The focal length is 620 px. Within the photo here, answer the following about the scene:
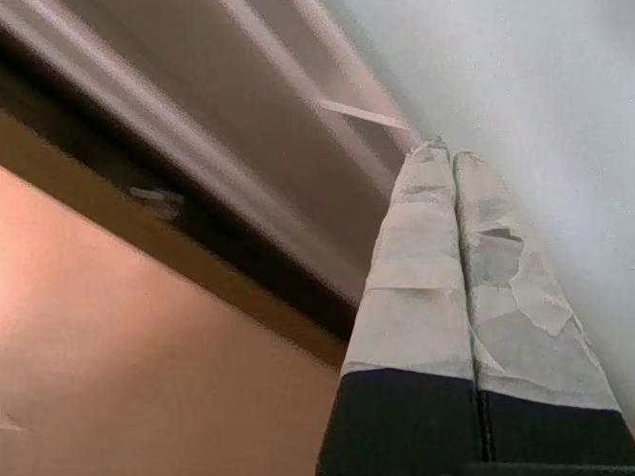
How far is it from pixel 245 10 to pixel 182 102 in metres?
0.103

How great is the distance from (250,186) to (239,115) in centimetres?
7.9

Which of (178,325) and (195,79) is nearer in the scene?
(195,79)

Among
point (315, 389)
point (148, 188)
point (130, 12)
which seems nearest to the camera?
point (130, 12)

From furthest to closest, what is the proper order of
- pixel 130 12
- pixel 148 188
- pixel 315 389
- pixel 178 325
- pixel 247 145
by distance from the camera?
pixel 178 325 > pixel 315 389 > pixel 148 188 > pixel 247 145 > pixel 130 12

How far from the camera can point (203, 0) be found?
0.546m

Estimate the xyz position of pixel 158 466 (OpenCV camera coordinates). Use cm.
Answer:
(-30.5, 44.6, 127.1)

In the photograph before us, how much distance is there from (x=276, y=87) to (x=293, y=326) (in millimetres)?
404

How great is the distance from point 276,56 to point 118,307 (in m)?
1.142

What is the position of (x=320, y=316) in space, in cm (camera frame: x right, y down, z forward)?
(0.7, 12.2, 97.6)

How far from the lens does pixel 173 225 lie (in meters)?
0.777

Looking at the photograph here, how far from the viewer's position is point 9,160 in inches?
23.83

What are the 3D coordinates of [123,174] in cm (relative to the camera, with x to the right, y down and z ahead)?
(-21.9, -7.3, 72.7)

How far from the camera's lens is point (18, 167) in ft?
2.016

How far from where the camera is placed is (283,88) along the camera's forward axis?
2.070 ft

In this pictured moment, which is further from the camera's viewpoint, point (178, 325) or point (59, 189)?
point (178, 325)

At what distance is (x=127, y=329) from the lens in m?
1.529

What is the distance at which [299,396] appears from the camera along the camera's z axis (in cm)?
115.4

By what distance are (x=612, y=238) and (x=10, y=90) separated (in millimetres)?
565

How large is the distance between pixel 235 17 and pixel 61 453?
1212 millimetres

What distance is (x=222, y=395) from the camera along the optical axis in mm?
1260

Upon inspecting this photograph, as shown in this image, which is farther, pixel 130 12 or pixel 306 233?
pixel 306 233

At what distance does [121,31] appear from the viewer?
1.701 feet
